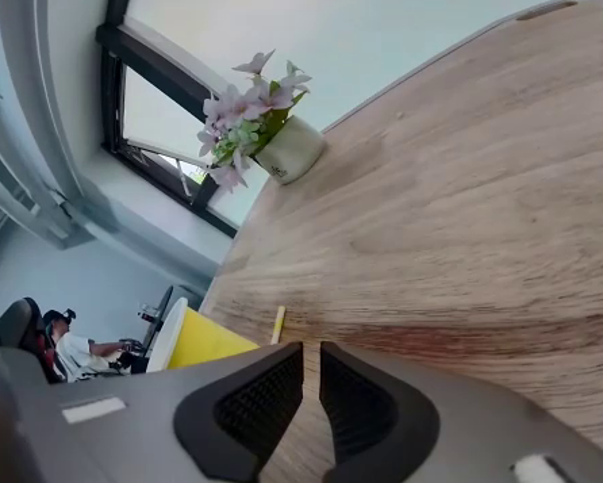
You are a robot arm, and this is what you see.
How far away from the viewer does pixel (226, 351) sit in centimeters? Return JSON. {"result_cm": 12.7}
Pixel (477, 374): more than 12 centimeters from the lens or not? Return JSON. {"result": false}
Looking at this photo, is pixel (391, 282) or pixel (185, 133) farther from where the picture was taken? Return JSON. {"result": "pixel (185, 133)"}
